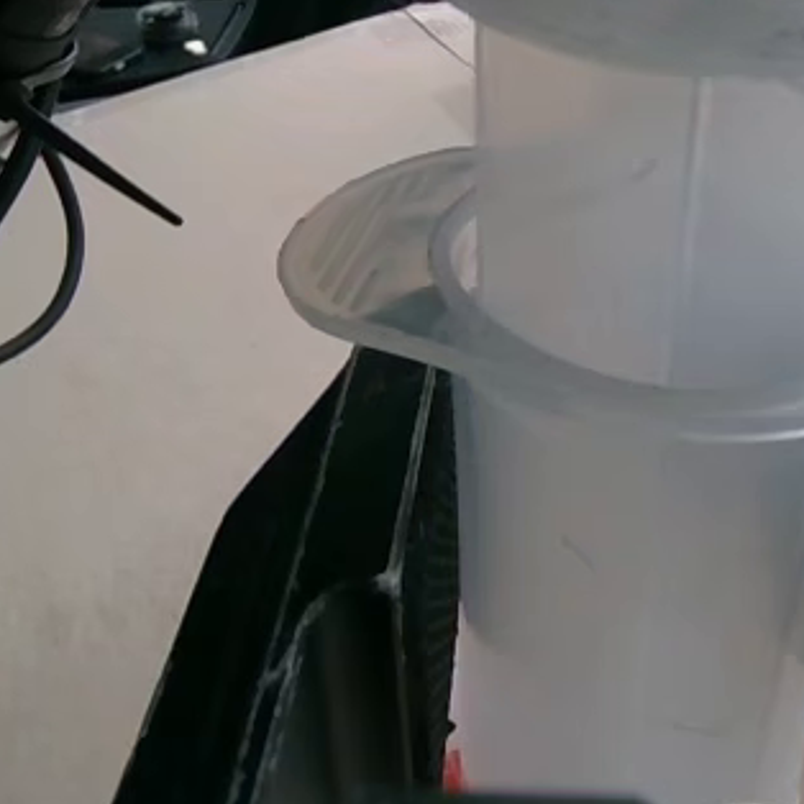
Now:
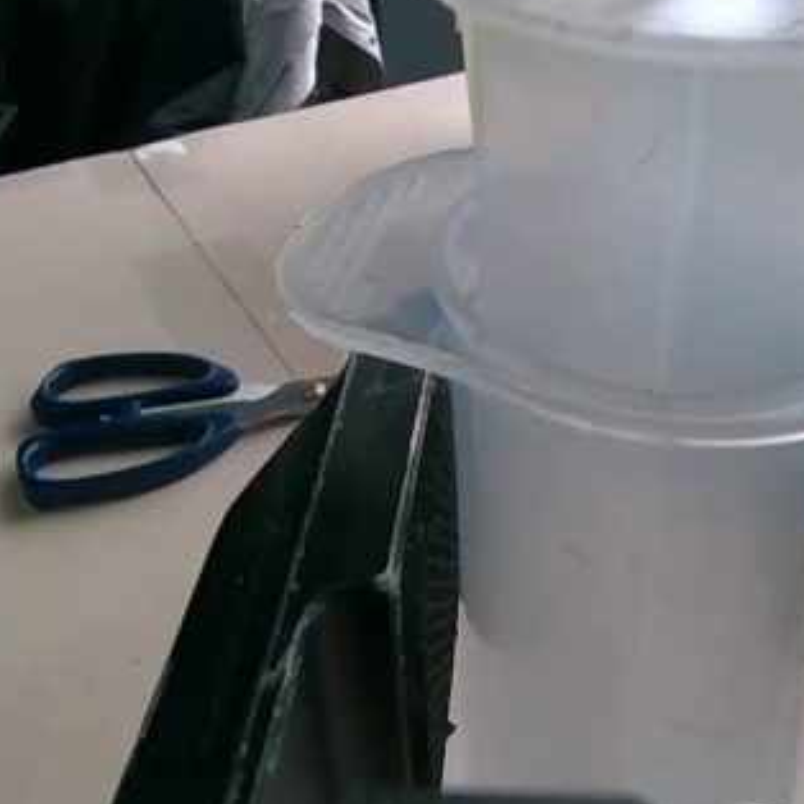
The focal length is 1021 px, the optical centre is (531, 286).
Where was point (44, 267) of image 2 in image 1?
[360, 108]
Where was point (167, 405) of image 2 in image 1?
hidden
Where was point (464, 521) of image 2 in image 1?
on the gripper
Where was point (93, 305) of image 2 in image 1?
[411, 134]
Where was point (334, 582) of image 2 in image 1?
on the gripper
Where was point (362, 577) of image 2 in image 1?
on the gripper
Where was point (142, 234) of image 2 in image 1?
[432, 79]
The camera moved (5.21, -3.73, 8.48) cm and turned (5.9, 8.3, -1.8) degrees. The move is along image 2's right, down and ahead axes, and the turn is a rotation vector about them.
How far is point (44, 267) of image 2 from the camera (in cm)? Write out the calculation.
Same point in image 1: (360, 108)
Lens distortion: small
With the camera's turn undone = (360, 108) rotated by (-5.9, -8.3, 1.8) degrees = (211, 203)
Disparity in x = 211 - 44 = 167 px
Pixels from centre = 211 - 531 = -320 px
Depth = (focal length × move right - pixels from centre × move ahead) / disparity = (1021 × 5.21 - (-320) × 8.48) / 167 = (5319.41 - (-2713.6)) / 167 = 8033.01 / 167 = 48.1 cm
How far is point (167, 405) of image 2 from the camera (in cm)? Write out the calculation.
Same point in image 1: hidden, so can't triangulate
Depth ≈ 36.5 cm
